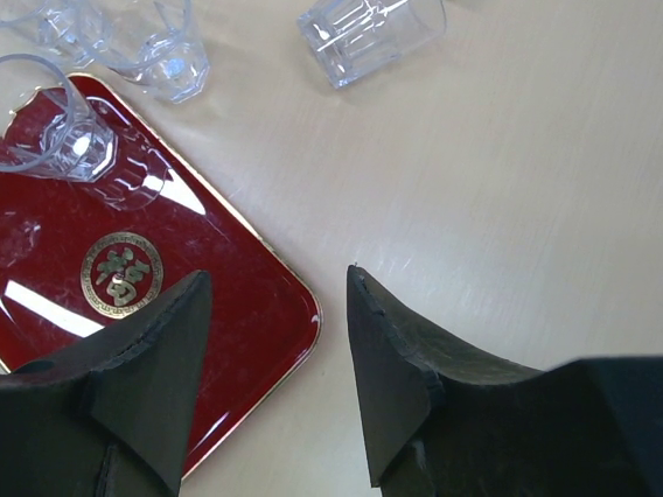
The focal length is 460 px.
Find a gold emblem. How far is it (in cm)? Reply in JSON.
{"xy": [121, 266], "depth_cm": 29.6}
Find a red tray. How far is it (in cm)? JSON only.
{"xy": [13, 246], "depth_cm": 30.2}
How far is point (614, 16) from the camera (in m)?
0.296
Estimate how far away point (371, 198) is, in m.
0.293
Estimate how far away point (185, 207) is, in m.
0.296
